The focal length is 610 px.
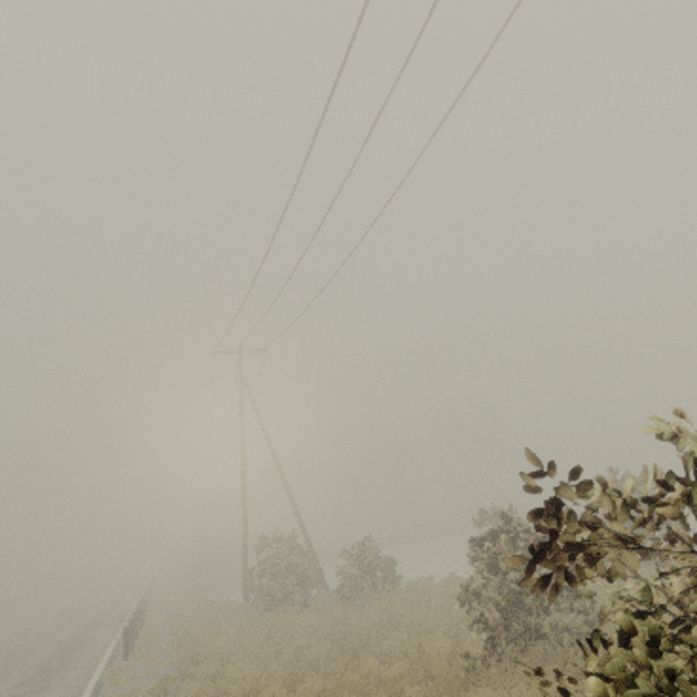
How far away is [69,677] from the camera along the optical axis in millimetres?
19478

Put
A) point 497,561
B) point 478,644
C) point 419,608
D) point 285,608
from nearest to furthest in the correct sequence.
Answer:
point 497,561 → point 478,644 → point 419,608 → point 285,608

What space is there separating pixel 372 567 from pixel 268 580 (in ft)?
13.5

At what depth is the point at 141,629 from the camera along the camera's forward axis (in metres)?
28.8

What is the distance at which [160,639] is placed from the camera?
24.8 metres

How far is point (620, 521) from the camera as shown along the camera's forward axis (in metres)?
3.71

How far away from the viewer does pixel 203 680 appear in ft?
49.4

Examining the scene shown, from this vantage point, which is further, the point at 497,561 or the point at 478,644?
the point at 478,644

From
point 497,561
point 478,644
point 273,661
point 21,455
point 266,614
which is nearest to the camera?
point 497,561

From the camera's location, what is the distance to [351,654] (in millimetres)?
13080

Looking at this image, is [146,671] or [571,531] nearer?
[571,531]

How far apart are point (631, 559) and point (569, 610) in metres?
8.14

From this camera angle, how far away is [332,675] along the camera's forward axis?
1294 cm

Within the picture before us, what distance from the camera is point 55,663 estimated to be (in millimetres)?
22540

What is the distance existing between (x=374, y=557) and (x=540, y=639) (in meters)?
13.4

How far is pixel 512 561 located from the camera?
3.80 m

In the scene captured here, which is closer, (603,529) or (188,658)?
(603,529)

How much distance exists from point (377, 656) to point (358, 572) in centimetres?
858

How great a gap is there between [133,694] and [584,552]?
1513cm
